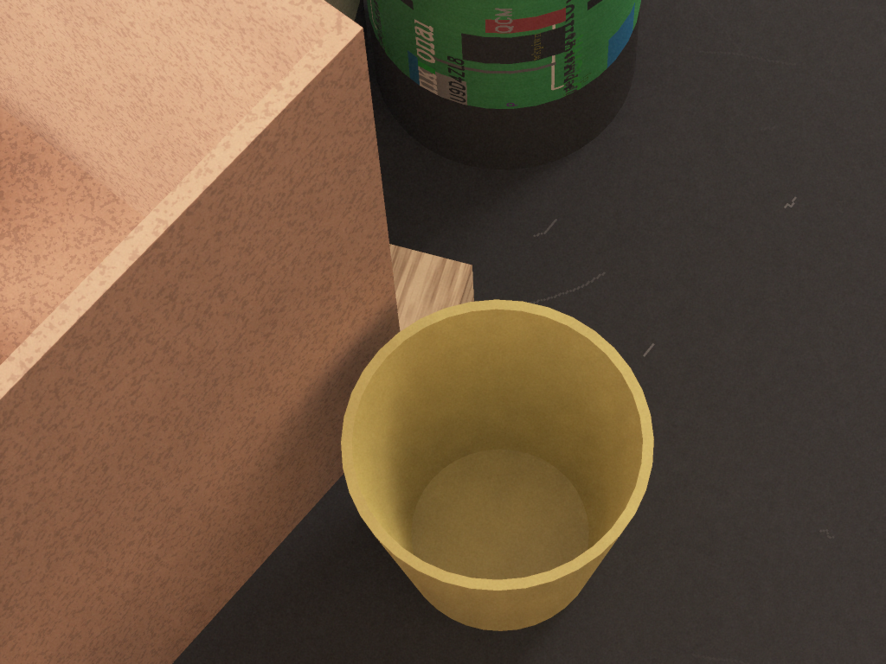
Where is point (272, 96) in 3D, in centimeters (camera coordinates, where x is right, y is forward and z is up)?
(-3.8, 51.3, 5.3)

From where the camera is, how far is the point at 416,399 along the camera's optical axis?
2.190ft

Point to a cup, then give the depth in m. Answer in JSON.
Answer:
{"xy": [497, 457], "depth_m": 0.707}

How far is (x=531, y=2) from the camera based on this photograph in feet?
2.17

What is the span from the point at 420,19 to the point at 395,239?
0.288 ft

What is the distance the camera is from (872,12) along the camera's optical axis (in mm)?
773

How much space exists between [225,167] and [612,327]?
0.810 feet

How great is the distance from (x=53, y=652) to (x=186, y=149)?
15.2 cm

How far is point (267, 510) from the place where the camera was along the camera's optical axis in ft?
2.21

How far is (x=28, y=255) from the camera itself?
2.436ft

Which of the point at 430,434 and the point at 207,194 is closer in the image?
the point at 207,194

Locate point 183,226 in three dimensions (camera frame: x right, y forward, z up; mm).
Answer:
(-57, 506, 23)

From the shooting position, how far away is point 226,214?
1.710 ft

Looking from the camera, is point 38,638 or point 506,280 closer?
point 38,638

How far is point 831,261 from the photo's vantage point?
0.73 metres

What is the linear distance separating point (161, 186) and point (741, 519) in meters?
0.21

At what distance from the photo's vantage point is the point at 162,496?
23.48 inches

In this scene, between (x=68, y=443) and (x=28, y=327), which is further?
(x=28, y=327)
